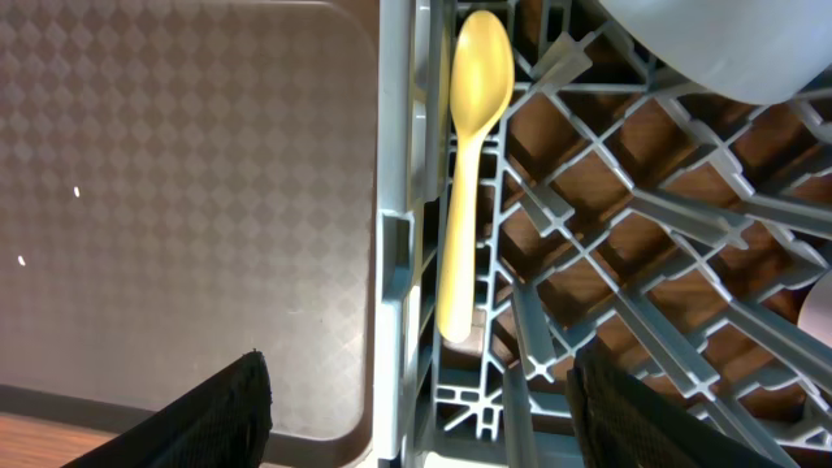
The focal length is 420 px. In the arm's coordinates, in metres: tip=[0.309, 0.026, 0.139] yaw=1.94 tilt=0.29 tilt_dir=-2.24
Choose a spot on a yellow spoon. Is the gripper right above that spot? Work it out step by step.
Yellow spoon: pixel (484, 60)
Going straight down, the gripper lands at: (449, 258)
Error right in the picture ≈ 0.014 m
Error up in the picture ≈ 0.092 m
Picture right, in the arm's axes = (cos(yaw), sin(yaw)) = (cos(1.94), sin(1.94)) = (-0.361, 0.933)
Picture up, in the arm's axes = (-sin(yaw), cos(yaw)) = (-0.933, -0.361)
Move = error right * picture right + error up * picture up = 0.014 * (-0.361, 0.933) + 0.092 * (-0.933, -0.361) = (-0.091, -0.020) m
Goal = tip + move = (0.309, 0.026) + (-0.091, -0.020) = (0.218, 0.006) m
Length of the move = sqrt((-0.091)^2 + (-0.020)^2) = 0.093 m
Lined up (within 0.02 m)? 0.093 >= 0.02, so no
